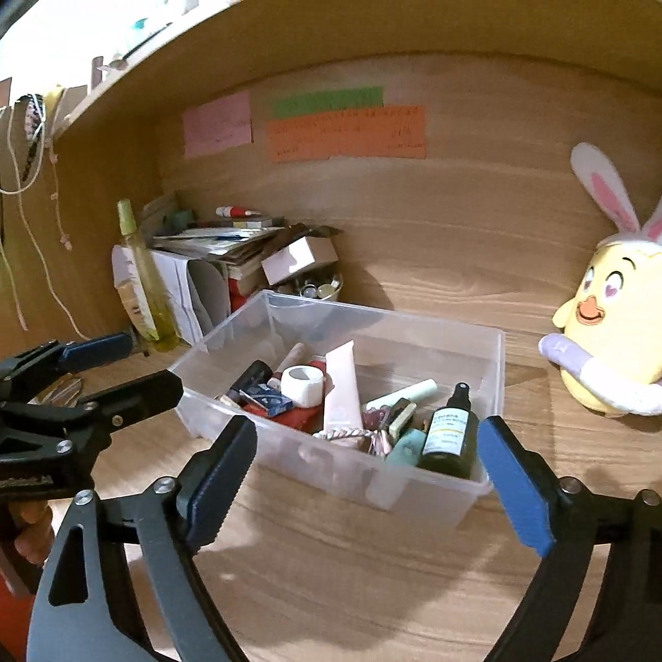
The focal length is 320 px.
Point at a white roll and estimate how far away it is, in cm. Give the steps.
Pixel: (301, 382)
Endpoints: (280, 386), (323, 386)
Size in the image = 323 - 280 = 43 px
Real size: about 3.8 cm
Depth = focal length * real size / size in the image = 320 * 3.8 / 43 = 28.3 cm
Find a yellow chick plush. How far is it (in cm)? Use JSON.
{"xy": [626, 320], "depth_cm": 19.5}
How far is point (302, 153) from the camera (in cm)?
35.4
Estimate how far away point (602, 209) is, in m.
0.26
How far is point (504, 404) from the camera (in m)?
0.29
